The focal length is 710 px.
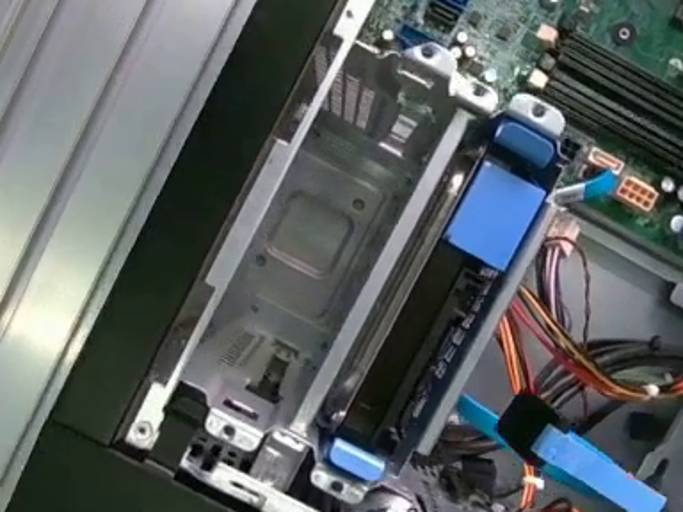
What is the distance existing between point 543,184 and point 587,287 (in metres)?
0.163

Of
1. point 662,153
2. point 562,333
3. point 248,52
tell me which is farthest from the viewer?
point 662,153

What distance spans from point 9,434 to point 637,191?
33.9 centimetres

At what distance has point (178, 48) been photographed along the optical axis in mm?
358

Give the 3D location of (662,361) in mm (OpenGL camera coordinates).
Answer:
(139, -46, -301)

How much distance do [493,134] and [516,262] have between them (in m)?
0.039

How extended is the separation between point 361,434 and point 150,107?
0.730 feet

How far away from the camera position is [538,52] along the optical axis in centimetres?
34.0

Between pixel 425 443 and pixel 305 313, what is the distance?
5.92 inches

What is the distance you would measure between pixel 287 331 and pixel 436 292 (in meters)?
0.159

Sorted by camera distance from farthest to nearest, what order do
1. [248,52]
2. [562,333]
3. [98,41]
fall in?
[98,41] → [562,333] → [248,52]

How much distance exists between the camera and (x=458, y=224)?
204 millimetres

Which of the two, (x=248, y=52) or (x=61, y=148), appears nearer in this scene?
(x=248, y=52)

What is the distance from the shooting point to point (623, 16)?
1.118 ft

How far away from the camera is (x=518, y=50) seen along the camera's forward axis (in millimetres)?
341

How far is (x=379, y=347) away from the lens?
209 millimetres

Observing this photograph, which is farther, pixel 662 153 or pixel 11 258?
pixel 11 258

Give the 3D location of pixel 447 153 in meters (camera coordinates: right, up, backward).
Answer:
(0.031, 0.030, -0.208)

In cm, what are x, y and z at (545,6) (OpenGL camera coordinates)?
(9.7, 11.9, -33.9)

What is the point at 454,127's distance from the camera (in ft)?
0.679

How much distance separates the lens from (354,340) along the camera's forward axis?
8.20 inches

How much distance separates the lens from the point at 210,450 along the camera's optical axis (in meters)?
0.202

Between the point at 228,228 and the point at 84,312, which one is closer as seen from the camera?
the point at 228,228
